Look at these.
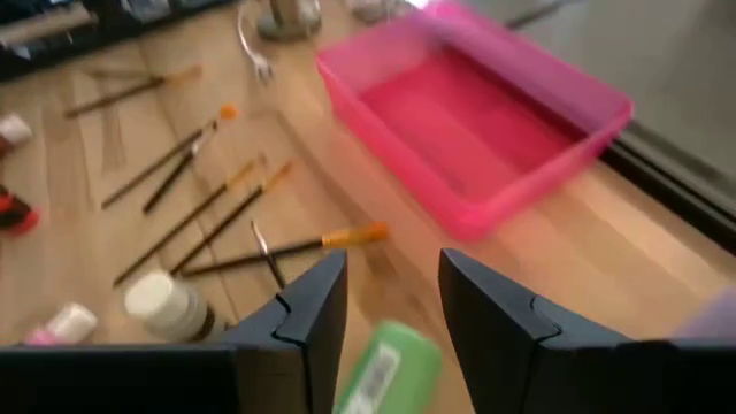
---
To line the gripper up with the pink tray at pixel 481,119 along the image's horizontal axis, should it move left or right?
right

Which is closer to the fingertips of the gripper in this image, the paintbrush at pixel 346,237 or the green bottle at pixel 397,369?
the green bottle

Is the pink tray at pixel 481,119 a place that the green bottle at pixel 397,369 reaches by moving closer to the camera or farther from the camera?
farther

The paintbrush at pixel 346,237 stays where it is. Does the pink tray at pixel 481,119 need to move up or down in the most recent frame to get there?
down

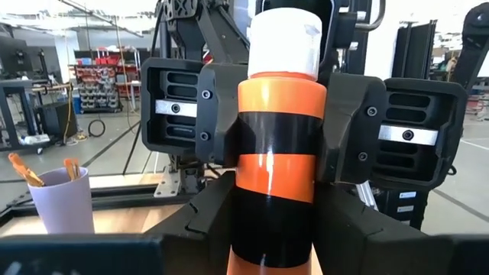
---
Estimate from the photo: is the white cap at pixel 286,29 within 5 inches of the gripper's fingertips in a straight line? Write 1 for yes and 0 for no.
1

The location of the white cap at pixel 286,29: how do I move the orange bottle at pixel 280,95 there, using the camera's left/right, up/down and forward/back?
right: 0.1 inches / up: 0.9 inches / forward: 0.1 inches

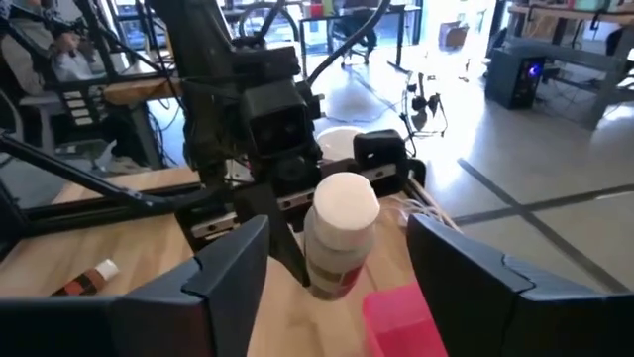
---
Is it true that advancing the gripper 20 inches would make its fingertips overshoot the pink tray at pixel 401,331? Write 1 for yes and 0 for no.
1

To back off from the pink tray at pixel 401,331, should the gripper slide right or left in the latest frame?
left

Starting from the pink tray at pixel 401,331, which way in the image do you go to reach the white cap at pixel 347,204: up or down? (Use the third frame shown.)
up

